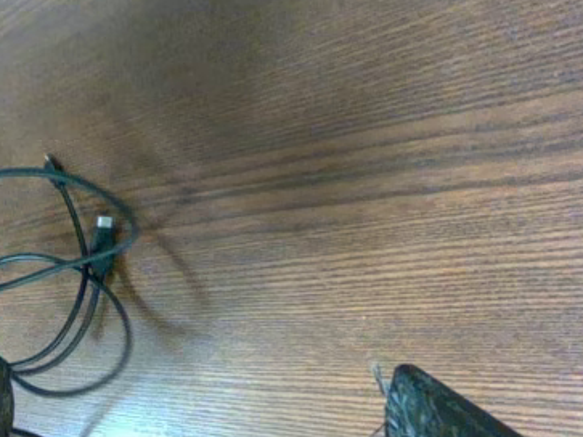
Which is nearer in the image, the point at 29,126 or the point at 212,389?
the point at 212,389

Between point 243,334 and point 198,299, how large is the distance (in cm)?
2.9

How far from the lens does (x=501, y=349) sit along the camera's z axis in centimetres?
19.3

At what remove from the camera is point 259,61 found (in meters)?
0.240

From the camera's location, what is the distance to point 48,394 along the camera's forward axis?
11.90 inches

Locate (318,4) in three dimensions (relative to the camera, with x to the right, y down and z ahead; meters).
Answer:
(0.011, -0.093, 0.227)

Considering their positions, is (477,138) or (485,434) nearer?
(485,434)

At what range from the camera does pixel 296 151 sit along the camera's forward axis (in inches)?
9.04

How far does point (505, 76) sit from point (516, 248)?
60mm

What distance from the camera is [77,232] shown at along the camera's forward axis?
0.292 metres

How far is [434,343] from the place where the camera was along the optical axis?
0.203 metres

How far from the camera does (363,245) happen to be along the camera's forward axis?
0.706 feet

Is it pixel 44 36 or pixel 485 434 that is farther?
pixel 44 36

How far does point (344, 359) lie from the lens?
0.714 ft

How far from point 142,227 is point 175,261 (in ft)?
0.096

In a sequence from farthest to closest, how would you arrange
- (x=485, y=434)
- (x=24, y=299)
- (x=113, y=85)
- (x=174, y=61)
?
(x=24, y=299) > (x=113, y=85) > (x=174, y=61) > (x=485, y=434)

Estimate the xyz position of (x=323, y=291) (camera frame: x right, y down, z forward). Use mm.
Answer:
(12, 30, 223)

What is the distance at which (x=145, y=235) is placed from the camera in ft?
0.884

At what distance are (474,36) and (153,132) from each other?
0.157 meters

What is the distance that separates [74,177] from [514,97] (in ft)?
0.761

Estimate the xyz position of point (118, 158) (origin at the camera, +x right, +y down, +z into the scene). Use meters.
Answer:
(-0.097, -0.034, 0.281)

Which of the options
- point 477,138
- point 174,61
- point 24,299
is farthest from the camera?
point 24,299

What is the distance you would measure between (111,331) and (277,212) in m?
0.122
